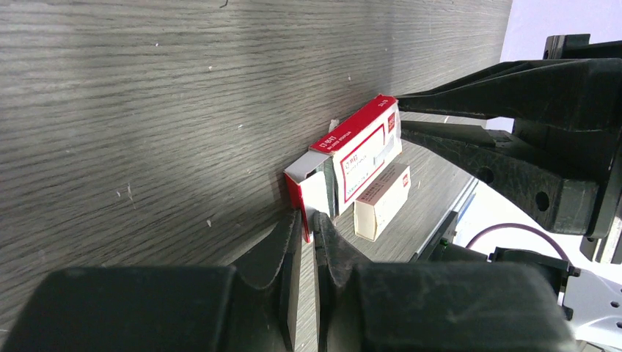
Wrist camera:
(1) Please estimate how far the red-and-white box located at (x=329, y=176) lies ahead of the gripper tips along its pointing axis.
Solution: about 15 mm
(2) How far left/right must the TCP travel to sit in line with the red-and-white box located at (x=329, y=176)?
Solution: right 11 mm
